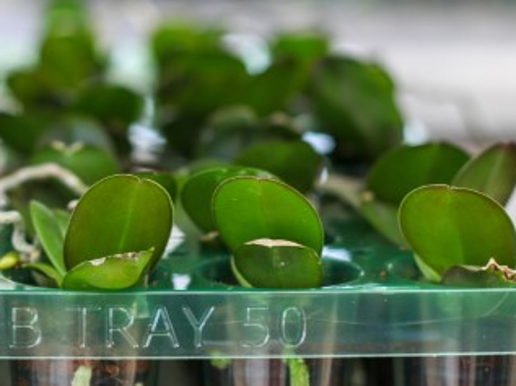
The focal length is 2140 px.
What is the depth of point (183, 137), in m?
0.774
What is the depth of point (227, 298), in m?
0.591
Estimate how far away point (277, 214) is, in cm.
60.3
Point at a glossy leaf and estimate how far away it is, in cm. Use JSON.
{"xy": [456, 230], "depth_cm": 60.7}
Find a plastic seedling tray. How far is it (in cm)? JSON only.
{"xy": [83, 364], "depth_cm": 60.4}
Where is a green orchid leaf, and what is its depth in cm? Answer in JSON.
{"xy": [266, 214], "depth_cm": 60.3}
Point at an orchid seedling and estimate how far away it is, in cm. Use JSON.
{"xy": [272, 261], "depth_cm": 59.9}
